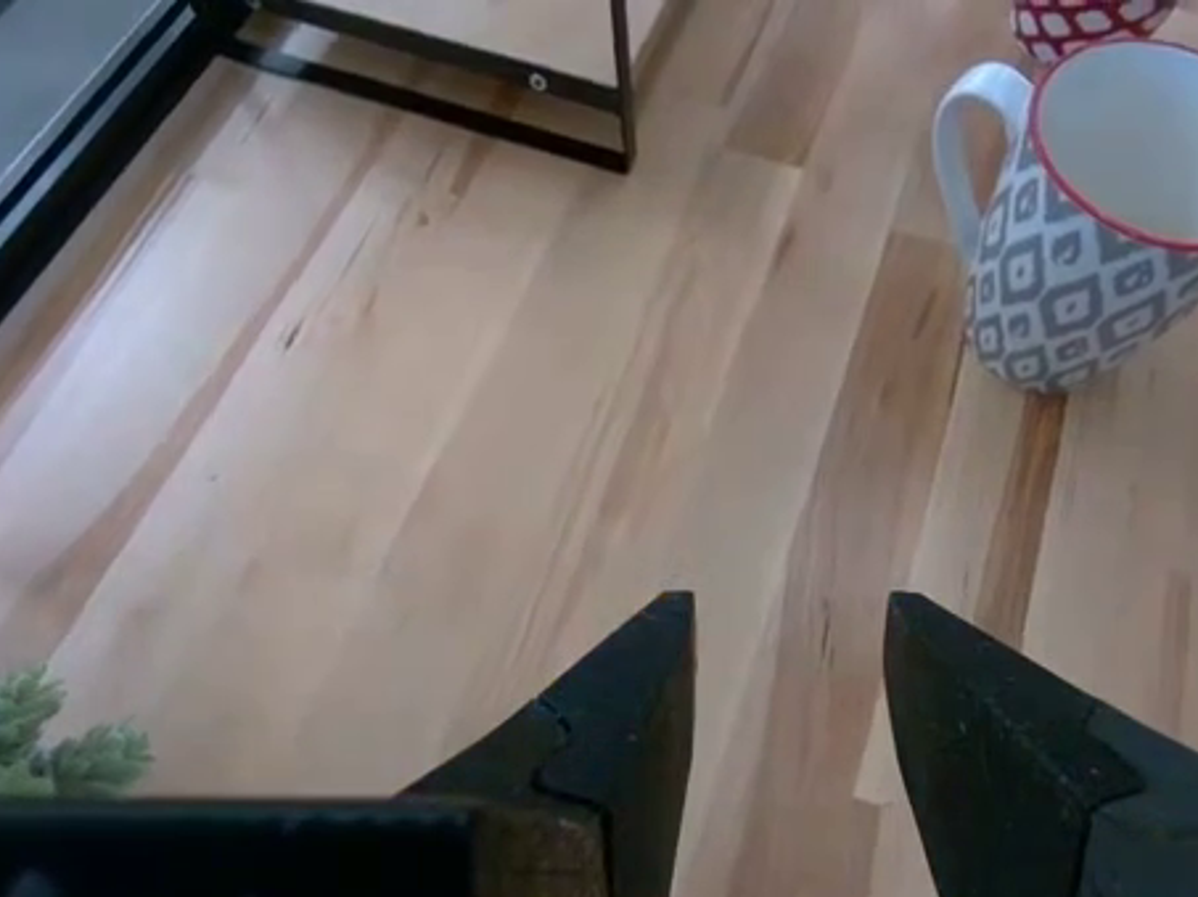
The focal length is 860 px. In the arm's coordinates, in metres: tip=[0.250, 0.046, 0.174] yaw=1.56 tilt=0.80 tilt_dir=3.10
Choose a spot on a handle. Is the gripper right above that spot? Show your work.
Handle: pixel (993, 83)
Spot straight below the gripper: (738, 795)
Offset right in the picture ≈ 0.079 m
Offset up in the picture ≈ 0.208 m
Picture right, in the arm's axes = (cos(yaw), sin(yaw)) = (cos(1.56), sin(1.56)) = (0.011, 1.000)
Picture up, in the arm's axes = (-sin(yaw), cos(yaw)) = (-1.000, 0.011)
Move = offset right × picture right + offset up × picture up = 0.079 × (0.011, 1.000) + 0.208 × (-1.000, 0.011) = (-0.207, 0.081) m
Goal = tip + move = (0.250, 0.046) + (-0.207, 0.081) = (0.043, 0.127) m
Length of the move = √((-0.207)² + 0.081²) = 0.222 m
Lined up (within 0.02 m)? 0.222 ≥ 0.02, so no
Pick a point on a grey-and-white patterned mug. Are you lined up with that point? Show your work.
Grey-and-white patterned mug: pixel (1151, 181)
Spot straight below the gripper: (738, 795)
Offset right in the picture ≈ 0.141 m
Offset up in the picture ≈ 0.194 m
Picture right, in the arm's axes = (cos(yaw), sin(yaw)) = (cos(1.56), sin(1.56)) = (0.011, 1.000)
Picture up, in the arm's axes = (-sin(yaw), cos(yaw)) = (-1.000, 0.011)
Move = offset right × picture right + offset up × picture up = 0.141 × (0.011, 1.000) + 0.194 × (-1.000, 0.011) = (-0.192, 0.143) m
Goal = tip + move = (0.250, 0.046) + (-0.192, 0.143) = (0.058, 0.189) m
Length of the move = √((-0.192)² + 0.143²) = 0.239 m
Lined up (within 0.02 m)? 0.239 ≥ 0.02, so no
